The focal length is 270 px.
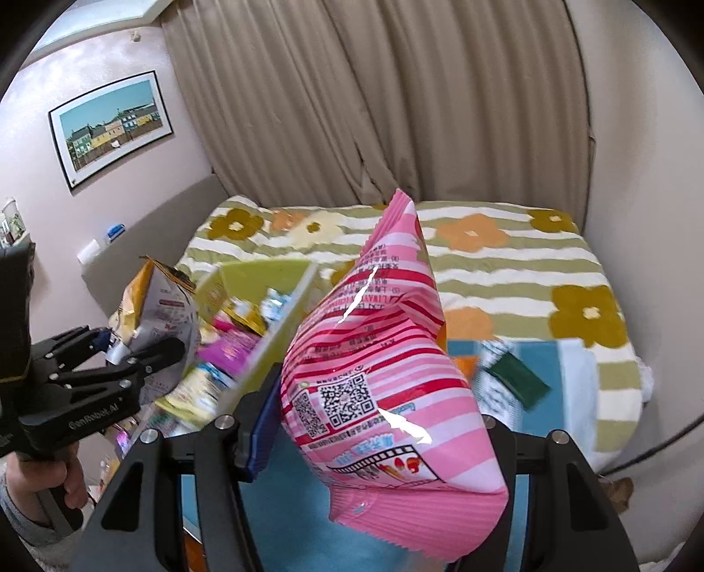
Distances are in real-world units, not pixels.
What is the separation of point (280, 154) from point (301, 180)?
8.11 inches

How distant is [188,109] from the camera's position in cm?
122.0

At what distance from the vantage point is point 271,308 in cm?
45.9

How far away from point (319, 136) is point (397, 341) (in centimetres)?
142.9

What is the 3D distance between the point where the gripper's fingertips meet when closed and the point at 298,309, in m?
0.286

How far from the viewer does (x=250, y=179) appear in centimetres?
153.2

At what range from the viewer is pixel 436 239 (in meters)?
1.021

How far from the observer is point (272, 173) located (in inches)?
58.00

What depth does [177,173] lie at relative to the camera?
4.340 feet

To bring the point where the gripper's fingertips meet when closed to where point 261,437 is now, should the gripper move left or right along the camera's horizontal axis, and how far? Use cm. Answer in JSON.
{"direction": "left", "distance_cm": 3.4}

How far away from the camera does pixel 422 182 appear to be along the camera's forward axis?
1.305 m

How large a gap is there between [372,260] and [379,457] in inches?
2.85

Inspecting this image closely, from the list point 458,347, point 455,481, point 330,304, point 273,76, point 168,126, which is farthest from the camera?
point 168,126

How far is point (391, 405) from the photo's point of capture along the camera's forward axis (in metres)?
0.080

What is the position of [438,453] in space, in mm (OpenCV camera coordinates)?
(25, 46, 68)

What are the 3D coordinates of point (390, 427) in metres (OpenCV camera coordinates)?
(0.012, 0.039, 0.076)

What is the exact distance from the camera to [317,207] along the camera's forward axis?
1520 millimetres

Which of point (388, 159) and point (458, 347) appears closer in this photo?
point (458, 347)

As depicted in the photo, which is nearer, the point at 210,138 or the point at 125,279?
the point at 125,279

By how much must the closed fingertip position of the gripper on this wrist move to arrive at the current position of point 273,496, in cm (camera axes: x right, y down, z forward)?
(-11.2, 24.1, 16.6)

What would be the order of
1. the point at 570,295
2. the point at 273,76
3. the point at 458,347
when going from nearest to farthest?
1. the point at 458,347
2. the point at 570,295
3. the point at 273,76

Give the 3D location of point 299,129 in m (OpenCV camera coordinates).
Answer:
(-0.275, -0.898, 1.201)

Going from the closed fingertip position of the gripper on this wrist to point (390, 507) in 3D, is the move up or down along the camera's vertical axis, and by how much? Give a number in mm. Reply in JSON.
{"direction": "down", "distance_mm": 38}

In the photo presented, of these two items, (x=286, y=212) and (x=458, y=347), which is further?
(x=286, y=212)

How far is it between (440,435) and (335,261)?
1.034m

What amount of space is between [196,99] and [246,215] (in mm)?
947

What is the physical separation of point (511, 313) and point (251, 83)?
163.2cm
